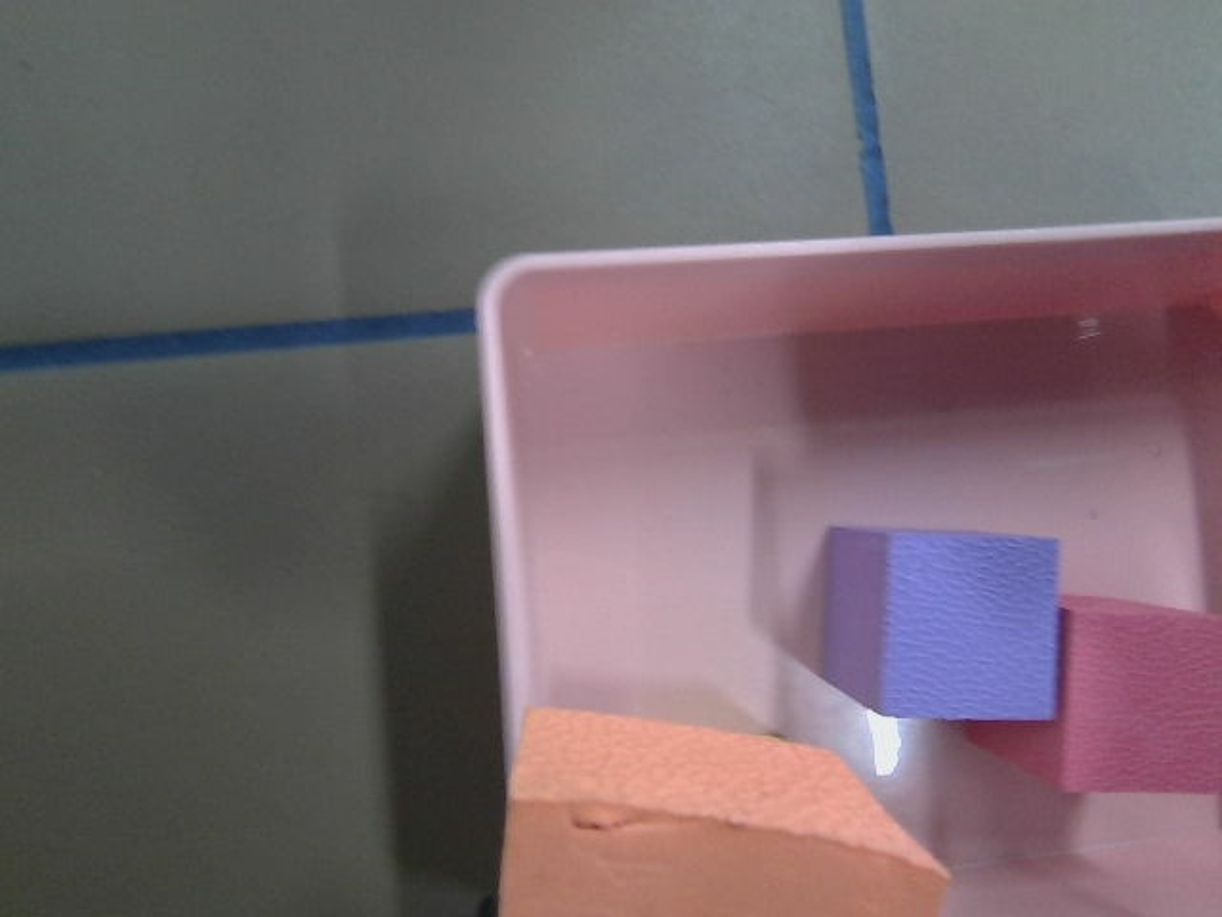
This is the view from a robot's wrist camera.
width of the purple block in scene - 8.2 centimetres.
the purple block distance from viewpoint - 29.8 centimetres.
